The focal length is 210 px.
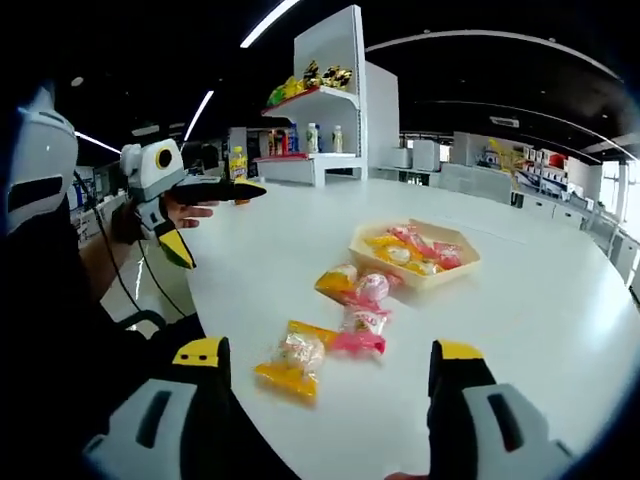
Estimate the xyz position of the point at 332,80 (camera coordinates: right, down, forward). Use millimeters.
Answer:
(17, -890, 919)

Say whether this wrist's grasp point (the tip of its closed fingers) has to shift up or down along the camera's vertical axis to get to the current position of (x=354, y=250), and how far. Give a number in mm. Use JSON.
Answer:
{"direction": "up", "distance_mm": 42}

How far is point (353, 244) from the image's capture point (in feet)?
1.00

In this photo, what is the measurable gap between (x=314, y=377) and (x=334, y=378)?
1.8 cm

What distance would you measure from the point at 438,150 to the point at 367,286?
2754 millimetres

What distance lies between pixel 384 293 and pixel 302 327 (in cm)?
10.4

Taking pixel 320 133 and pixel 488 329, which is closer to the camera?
pixel 488 329

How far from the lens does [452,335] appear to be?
0.17m

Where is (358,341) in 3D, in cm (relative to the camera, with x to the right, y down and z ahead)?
(2.5, 8.6, 16.3)

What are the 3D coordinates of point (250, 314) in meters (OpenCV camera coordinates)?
(-0.089, 0.083, 0.216)

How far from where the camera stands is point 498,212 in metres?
0.62

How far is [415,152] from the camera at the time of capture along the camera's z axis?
7.662ft

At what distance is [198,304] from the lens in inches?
8.84

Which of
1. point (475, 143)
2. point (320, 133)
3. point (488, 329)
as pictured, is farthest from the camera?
point (475, 143)

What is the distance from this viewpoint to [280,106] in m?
1.12

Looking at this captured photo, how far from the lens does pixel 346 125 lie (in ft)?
3.72

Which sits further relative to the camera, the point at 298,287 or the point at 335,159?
the point at 335,159

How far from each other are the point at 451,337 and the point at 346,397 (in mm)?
120

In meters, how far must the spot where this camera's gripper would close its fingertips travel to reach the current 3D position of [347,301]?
0.10

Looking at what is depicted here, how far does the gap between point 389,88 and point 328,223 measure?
3.59 m

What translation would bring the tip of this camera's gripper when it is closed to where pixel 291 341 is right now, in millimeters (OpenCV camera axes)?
(-43, 28, 31)

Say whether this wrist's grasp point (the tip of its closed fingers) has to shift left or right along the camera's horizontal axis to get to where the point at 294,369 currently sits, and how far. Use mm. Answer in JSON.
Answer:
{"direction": "left", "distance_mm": 38}

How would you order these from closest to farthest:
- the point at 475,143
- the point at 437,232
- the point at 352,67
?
the point at 437,232 → the point at 352,67 → the point at 475,143

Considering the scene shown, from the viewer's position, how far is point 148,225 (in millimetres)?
162

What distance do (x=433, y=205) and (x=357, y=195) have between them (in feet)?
0.97

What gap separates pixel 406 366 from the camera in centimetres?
14.9

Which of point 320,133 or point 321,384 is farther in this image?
point 320,133
